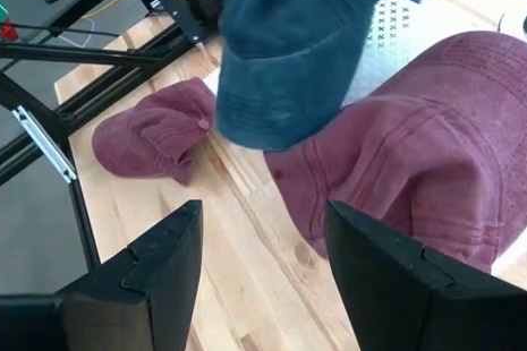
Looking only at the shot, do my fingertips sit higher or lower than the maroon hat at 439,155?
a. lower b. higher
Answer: a. lower
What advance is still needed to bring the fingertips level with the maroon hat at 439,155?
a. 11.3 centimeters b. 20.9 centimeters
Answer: a. 11.3 centimeters
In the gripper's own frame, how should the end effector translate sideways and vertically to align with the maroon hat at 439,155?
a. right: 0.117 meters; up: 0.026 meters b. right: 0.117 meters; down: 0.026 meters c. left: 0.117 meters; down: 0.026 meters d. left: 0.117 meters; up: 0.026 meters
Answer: b. right: 0.117 meters; down: 0.026 meters
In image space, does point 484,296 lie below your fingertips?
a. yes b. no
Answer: a. yes
